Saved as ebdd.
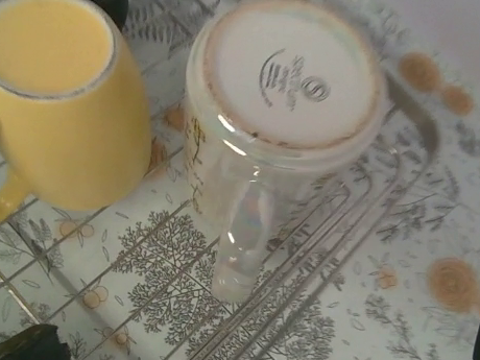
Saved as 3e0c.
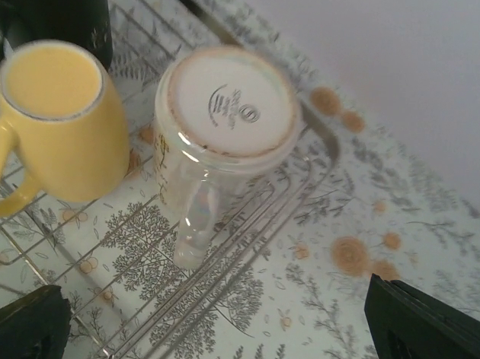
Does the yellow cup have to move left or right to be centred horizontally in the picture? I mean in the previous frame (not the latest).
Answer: right
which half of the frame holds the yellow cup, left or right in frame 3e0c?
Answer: left
